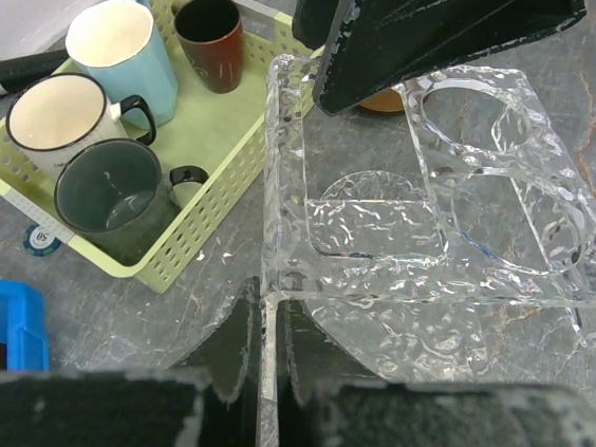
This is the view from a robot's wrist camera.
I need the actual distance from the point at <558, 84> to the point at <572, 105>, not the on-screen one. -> 3.0 centimetres
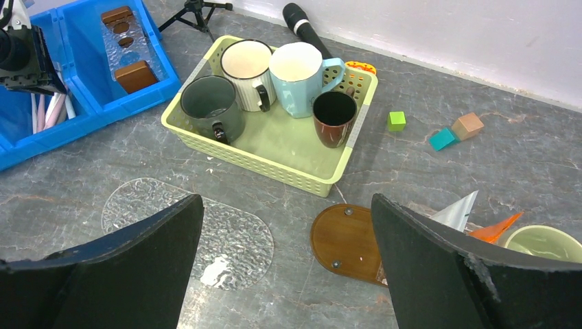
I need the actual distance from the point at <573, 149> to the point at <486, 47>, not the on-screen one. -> 22.2 centimetres
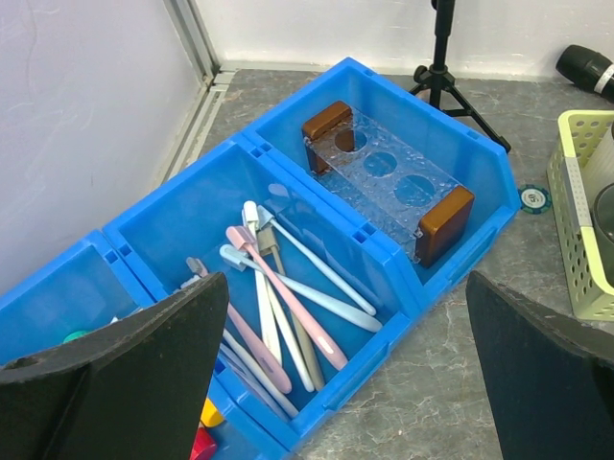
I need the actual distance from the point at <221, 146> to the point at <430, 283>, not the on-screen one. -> 23.5 centimetres
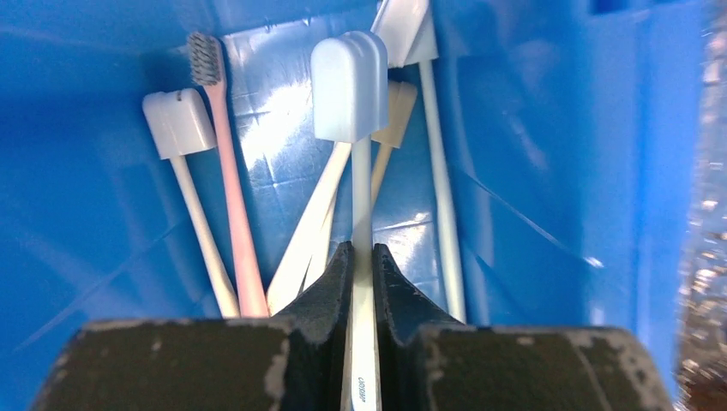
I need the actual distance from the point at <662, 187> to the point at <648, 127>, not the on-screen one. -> 1.3 centimetres
